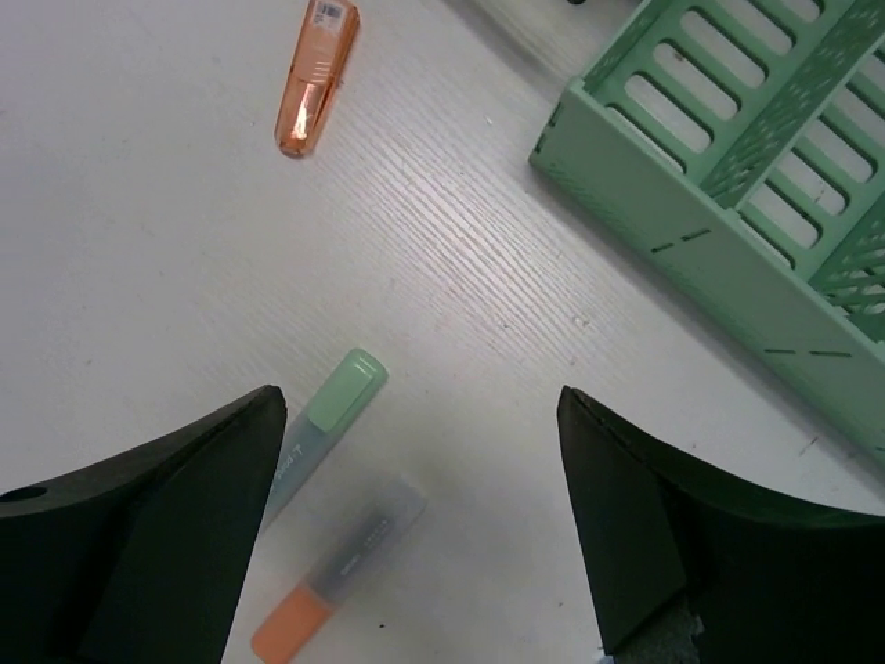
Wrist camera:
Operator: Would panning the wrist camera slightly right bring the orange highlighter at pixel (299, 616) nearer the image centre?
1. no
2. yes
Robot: 1. no
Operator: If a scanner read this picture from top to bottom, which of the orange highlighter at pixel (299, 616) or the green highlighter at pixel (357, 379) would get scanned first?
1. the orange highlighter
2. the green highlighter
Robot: 2. the green highlighter
